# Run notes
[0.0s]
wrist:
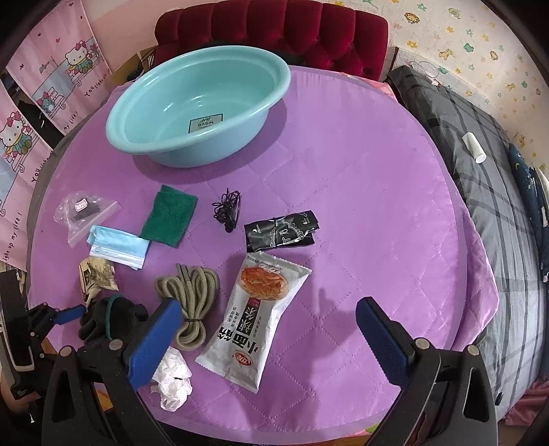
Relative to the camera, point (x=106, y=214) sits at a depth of 25.2 cm.
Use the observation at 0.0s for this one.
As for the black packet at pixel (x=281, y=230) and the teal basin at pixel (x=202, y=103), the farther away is the teal basin.
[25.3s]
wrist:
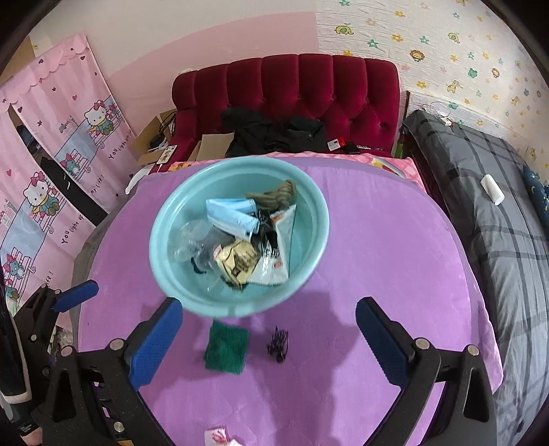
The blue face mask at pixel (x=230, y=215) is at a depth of 31.7 cm.
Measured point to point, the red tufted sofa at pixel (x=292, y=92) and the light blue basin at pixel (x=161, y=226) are 94.4 cm apart.
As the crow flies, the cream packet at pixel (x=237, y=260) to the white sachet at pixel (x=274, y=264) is 5.7 cm.
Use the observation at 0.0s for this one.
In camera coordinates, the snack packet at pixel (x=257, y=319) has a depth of 19.3 cm.
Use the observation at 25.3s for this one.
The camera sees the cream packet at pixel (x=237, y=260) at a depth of 31.6 cm.
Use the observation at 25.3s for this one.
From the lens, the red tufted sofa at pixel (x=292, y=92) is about 86.9 cm away.
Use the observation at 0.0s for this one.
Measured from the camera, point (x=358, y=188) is 25.5 cm away.
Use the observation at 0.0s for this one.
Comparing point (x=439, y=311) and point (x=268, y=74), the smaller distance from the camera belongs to point (x=439, y=311).
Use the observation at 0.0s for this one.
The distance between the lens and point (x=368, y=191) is 25.4 cm.
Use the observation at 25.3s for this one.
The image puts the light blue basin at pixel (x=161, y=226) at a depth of 31.3 cm.
